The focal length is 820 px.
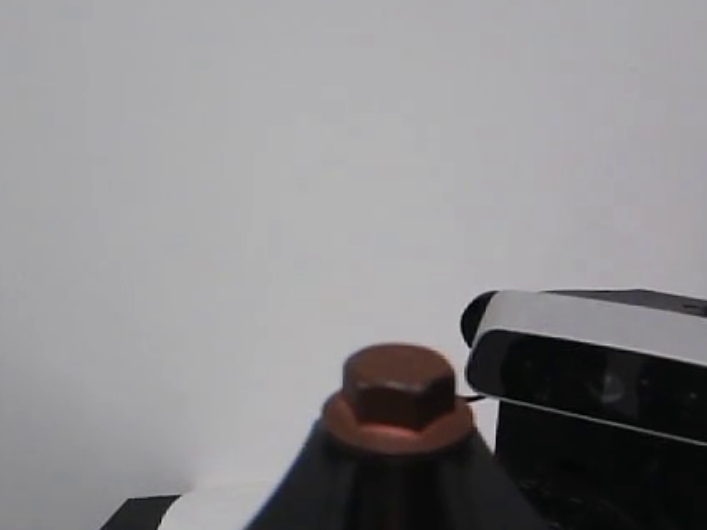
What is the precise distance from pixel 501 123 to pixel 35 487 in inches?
24.79

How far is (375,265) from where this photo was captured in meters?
0.750

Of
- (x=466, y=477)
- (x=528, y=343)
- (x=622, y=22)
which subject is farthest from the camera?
(x=622, y=22)

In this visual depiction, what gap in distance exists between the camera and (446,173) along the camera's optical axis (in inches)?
27.87

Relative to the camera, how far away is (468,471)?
9.9 cm

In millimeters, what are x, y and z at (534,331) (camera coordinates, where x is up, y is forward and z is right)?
(-17, 214, 47)

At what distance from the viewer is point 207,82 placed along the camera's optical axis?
2.352 ft

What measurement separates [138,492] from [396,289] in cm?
37.2

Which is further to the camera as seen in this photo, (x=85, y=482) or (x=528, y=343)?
(x=85, y=482)

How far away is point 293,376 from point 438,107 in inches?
11.85

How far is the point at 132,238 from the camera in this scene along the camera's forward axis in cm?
78.4

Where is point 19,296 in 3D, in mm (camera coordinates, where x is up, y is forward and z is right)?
(-31, 828, -330)

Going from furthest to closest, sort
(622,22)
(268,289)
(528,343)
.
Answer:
1. (268,289)
2. (622,22)
3. (528,343)

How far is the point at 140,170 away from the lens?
0.757m

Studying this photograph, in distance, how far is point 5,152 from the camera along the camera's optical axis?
0.773m

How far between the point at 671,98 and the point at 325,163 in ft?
0.957

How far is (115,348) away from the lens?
0.831m

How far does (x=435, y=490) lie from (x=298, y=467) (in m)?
0.017

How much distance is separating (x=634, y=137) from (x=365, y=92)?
0.743ft

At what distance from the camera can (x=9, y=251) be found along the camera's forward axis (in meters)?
0.811

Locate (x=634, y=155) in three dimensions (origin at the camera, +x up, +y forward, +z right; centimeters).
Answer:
(9.1, 67.4, 23.3)

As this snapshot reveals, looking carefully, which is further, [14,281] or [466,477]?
[14,281]

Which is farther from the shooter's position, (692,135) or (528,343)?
(692,135)
